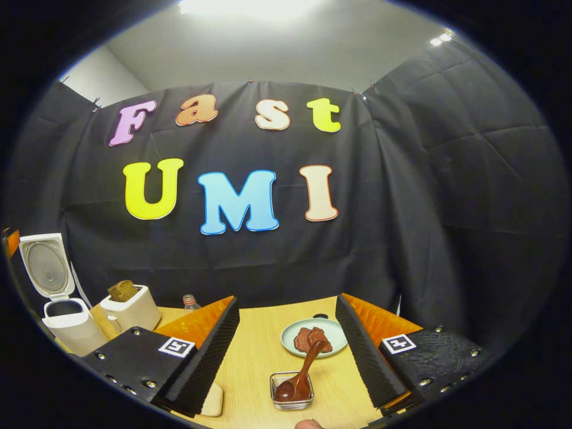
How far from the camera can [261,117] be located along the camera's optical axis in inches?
35.32

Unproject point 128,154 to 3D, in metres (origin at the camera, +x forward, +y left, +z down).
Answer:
(0.684, 0.805, -0.357)

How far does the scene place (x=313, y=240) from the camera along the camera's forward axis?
0.901 meters

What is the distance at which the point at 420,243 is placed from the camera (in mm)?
735

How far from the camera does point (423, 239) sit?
0.721m

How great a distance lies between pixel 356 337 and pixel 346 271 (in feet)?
2.970

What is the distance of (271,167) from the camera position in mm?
897

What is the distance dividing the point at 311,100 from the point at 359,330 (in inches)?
49.66

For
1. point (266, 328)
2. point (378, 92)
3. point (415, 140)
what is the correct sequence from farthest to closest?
point (378, 92)
point (415, 140)
point (266, 328)

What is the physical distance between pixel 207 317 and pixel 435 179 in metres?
0.954

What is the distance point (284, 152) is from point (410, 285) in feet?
3.123

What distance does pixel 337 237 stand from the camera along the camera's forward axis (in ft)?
3.025

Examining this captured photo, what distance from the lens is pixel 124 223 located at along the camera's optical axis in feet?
2.249

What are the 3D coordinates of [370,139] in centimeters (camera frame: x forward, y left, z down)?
(99.2, -51.0, -51.6)

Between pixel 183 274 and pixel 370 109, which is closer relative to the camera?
pixel 183 274

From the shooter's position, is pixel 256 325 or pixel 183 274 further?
pixel 183 274

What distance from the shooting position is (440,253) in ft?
2.032

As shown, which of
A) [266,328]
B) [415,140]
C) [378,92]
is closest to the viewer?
[266,328]

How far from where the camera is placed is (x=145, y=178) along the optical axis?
72.7 centimetres

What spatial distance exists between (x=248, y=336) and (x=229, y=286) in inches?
13.83

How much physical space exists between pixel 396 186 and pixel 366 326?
38.61 inches

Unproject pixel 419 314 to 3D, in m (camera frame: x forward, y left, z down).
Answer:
(0.601, -0.617, 0.518)

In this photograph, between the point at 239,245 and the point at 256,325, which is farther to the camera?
the point at 239,245
